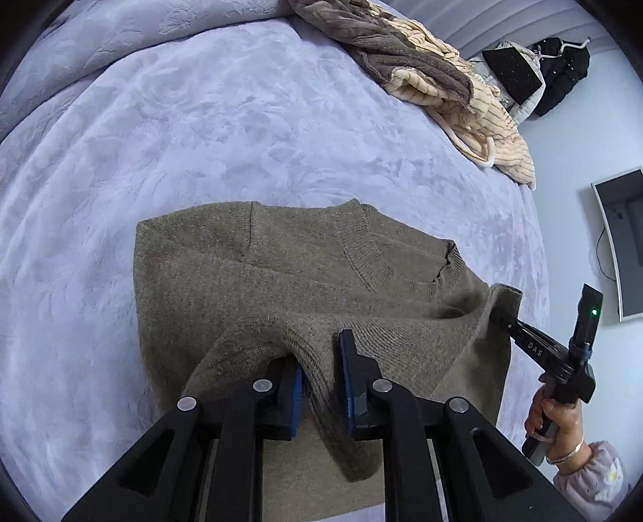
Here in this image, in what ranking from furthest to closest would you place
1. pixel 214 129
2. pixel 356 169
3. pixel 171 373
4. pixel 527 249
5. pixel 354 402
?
pixel 527 249 → pixel 356 169 → pixel 214 129 → pixel 171 373 → pixel 354 402

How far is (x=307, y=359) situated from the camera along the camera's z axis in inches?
3.35

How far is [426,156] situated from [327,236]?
221 mm

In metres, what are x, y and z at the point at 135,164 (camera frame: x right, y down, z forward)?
(-0.151, -0.086, 0.145)

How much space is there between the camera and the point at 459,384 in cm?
22.9

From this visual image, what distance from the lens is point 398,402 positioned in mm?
64

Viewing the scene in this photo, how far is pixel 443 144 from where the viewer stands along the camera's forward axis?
0.349 meters

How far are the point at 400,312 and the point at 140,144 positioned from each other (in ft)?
0.885

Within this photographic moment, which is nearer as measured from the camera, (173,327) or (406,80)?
(173,327)

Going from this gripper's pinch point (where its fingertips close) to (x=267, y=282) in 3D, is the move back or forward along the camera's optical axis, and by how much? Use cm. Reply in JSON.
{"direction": "forward", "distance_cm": 2.9}

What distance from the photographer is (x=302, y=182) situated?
21.6 cm

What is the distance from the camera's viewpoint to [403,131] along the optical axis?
0.997 ft

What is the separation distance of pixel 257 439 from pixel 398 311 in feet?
0.562

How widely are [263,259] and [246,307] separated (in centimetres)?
3.5

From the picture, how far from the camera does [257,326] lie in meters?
0.092

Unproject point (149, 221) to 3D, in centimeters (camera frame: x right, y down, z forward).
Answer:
(-12.0, -3.4, 14.0)

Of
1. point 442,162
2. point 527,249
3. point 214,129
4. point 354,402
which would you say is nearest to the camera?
point 354,402

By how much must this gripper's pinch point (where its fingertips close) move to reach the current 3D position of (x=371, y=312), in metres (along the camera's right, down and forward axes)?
(0.039, -0.001, 0.060)

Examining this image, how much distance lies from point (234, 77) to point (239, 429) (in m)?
0.306

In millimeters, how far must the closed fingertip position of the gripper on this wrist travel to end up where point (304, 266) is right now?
62

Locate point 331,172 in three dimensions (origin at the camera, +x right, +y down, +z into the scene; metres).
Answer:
(0.010, -0.097, 0.234)

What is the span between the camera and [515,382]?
0.327 metres

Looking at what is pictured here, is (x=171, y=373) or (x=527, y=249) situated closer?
(x=171, y=373)

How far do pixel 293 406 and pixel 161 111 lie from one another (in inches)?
9.95

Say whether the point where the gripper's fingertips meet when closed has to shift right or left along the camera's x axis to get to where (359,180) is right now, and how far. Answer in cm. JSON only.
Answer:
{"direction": "right", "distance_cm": 4.0}

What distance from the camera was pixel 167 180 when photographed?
157mm

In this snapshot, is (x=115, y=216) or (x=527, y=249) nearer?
(x=115, y=216)
